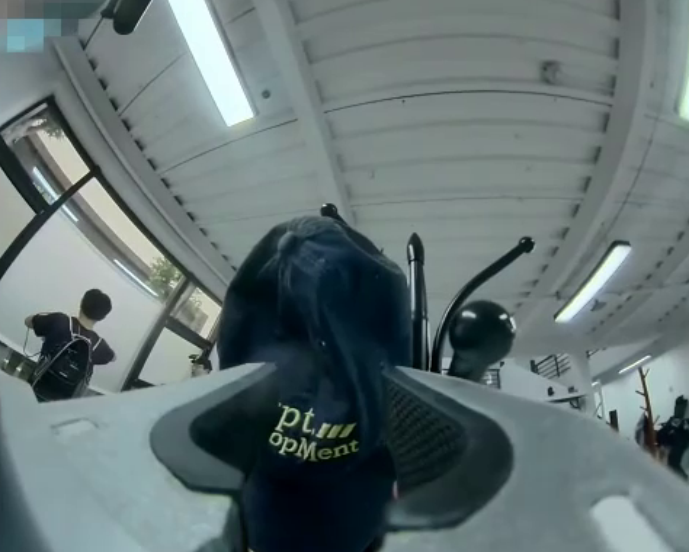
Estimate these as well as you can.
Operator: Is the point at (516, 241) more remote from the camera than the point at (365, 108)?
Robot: Yes.
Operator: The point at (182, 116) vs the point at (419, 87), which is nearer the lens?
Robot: point at (419, 87)
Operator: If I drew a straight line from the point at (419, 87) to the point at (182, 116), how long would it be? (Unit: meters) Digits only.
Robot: 1.684
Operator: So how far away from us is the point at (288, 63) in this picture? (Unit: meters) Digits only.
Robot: 0.788
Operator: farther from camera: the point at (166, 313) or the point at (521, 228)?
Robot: point at (166, 313)
